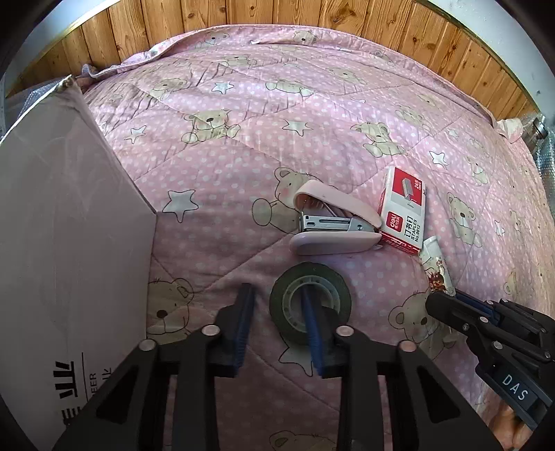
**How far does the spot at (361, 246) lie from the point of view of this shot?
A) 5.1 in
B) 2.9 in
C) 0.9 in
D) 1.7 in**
A

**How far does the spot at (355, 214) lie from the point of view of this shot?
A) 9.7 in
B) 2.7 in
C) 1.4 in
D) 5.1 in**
D

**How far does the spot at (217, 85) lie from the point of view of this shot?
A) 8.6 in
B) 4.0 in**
A

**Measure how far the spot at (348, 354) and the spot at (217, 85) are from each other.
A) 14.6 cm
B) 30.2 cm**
B

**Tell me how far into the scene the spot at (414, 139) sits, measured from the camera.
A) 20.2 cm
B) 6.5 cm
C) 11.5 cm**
A

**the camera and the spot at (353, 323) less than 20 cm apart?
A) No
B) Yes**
B

